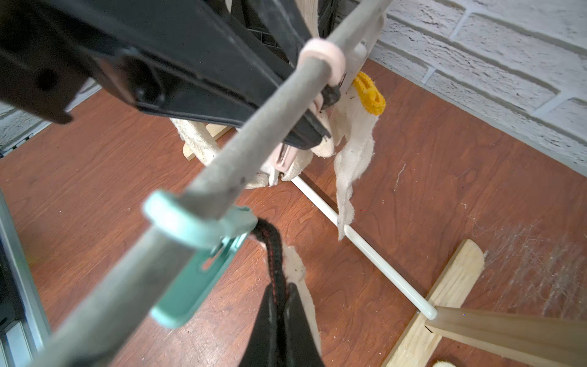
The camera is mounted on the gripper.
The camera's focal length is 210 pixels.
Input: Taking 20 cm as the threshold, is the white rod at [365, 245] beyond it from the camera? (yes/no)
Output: yes
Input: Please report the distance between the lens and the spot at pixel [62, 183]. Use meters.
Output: 0.393 m
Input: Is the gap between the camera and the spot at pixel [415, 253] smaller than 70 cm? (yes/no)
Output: yes
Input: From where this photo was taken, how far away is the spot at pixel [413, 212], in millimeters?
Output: 309 mm
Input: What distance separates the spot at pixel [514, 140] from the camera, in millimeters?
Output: 337 mm
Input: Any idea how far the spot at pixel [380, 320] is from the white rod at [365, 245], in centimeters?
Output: 8.7 cm
